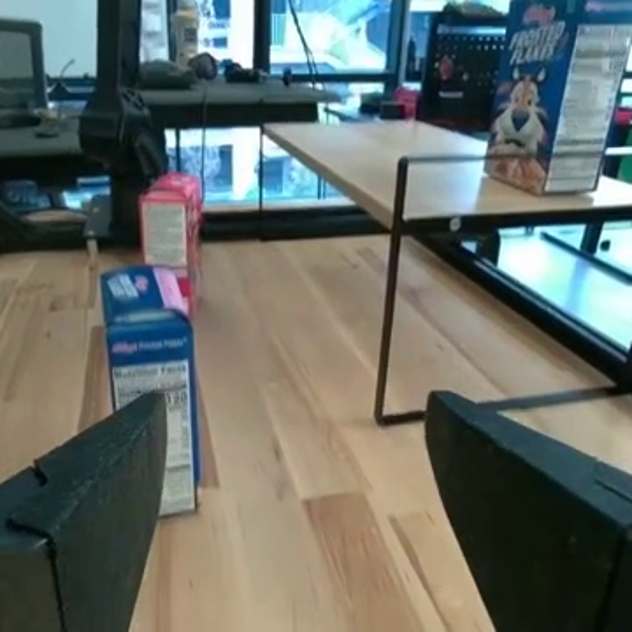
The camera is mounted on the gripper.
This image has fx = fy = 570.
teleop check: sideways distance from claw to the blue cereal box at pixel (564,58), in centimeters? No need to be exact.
Right: 18 cm
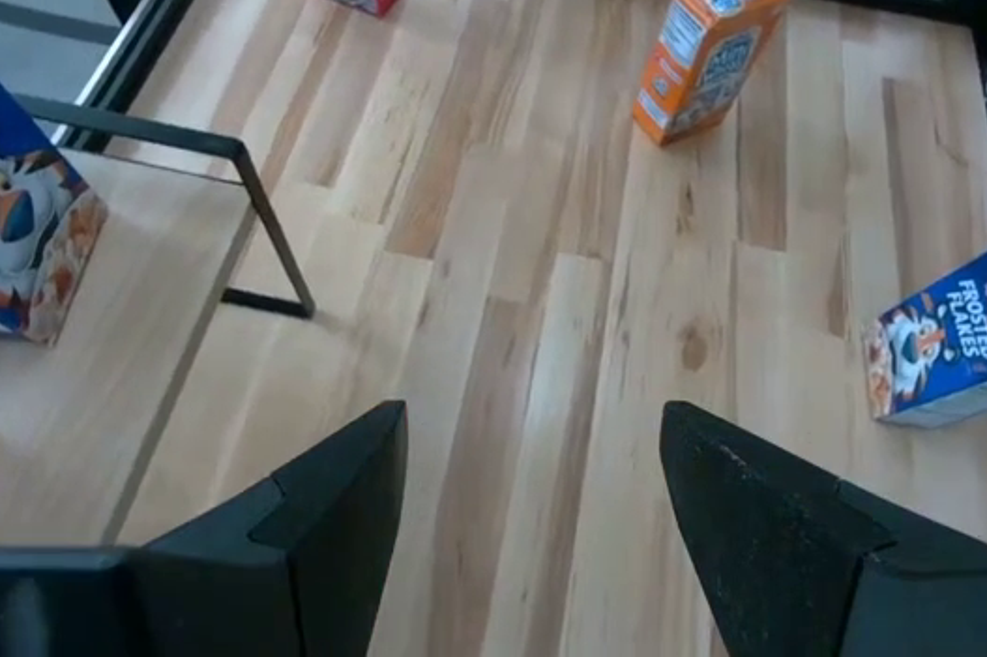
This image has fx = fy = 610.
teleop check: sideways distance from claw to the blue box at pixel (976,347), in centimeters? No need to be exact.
Right: 27 cm
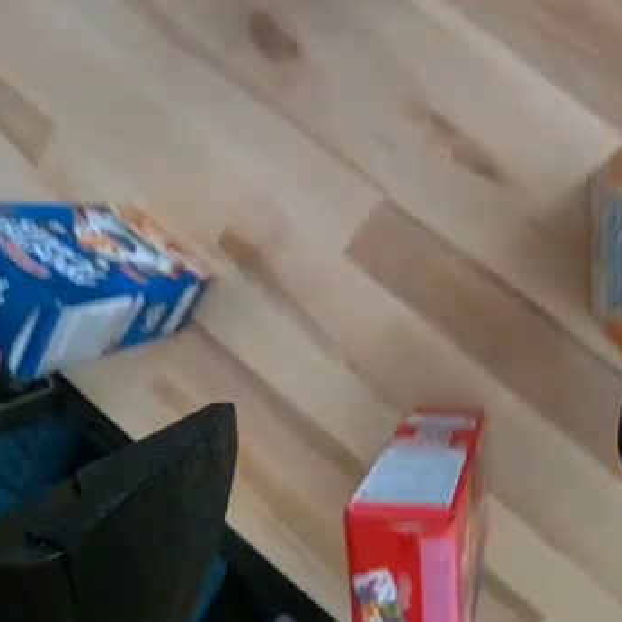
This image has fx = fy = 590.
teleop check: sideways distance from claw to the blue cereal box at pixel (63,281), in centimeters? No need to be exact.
Left: 15 cm
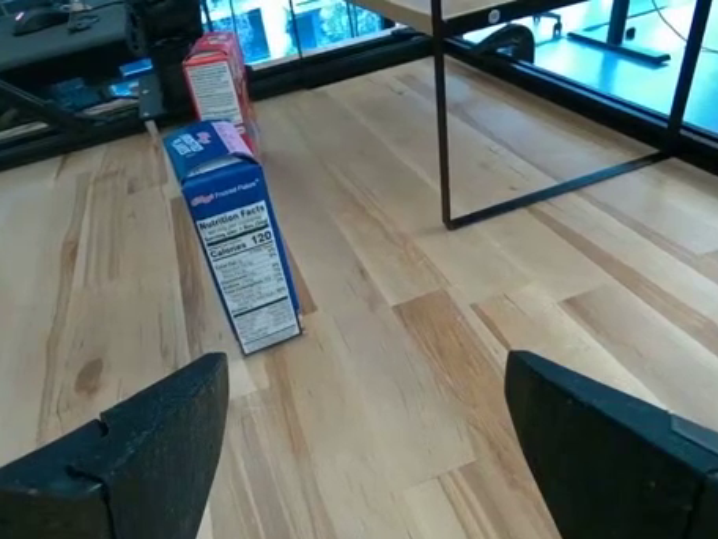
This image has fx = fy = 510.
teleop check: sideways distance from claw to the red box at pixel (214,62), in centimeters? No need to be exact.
Left: 11 cm
